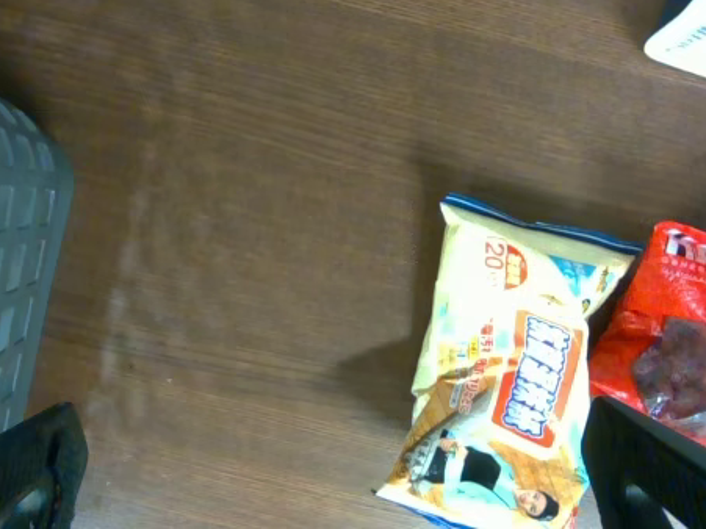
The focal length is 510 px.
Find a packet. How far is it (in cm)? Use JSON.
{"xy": [487, 471], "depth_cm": 31.3}
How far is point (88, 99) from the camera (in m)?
0.348
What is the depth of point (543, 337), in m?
0.317
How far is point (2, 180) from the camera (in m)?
0.253
